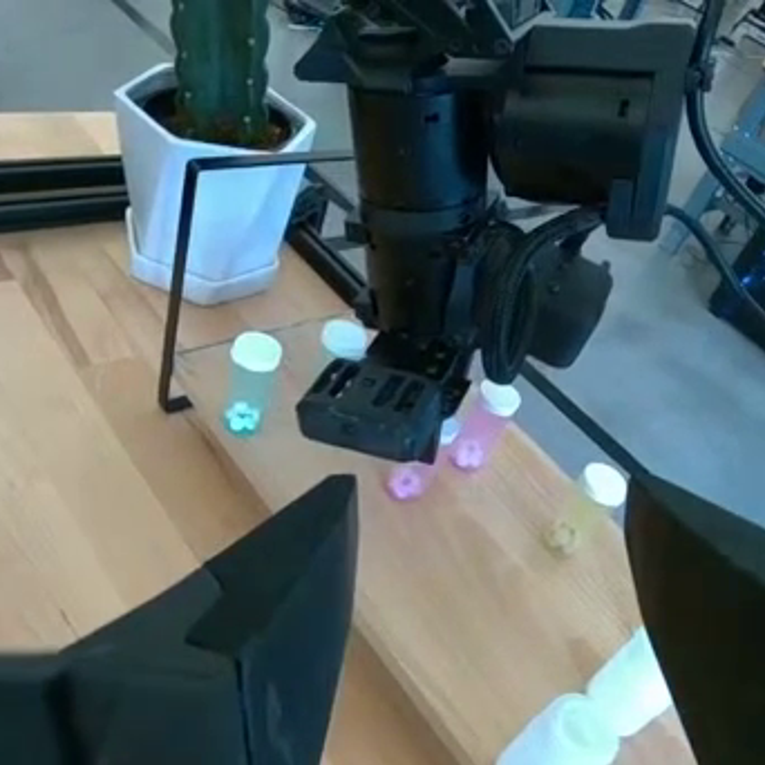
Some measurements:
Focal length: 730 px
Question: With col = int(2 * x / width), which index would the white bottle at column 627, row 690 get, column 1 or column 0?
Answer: column 1

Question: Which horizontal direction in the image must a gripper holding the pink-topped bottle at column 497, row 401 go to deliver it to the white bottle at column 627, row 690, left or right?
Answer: right

